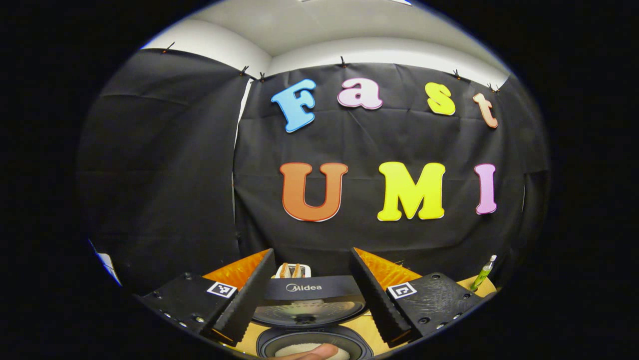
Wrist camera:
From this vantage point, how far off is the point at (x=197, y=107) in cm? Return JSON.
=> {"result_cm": 50.5}
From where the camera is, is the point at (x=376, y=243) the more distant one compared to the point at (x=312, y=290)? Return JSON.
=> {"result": true}
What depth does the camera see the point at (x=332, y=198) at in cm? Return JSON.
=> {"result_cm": 69.1}
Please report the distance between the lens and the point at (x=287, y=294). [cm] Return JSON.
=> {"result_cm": 11.7}
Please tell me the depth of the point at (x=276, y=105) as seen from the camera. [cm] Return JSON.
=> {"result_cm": 75.7}
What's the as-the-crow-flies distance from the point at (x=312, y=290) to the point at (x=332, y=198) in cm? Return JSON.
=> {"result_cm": 56.9}
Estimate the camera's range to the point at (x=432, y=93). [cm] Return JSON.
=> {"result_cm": 57.1}
